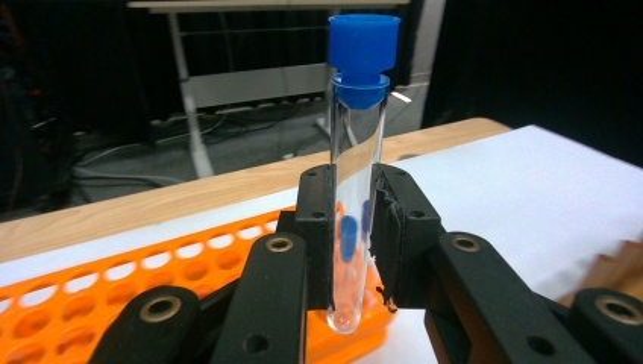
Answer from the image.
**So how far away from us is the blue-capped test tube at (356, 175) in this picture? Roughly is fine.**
8 cm

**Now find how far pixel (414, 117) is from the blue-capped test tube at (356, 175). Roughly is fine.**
220 cm

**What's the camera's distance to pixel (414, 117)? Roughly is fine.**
214 cm

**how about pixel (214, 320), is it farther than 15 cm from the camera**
No

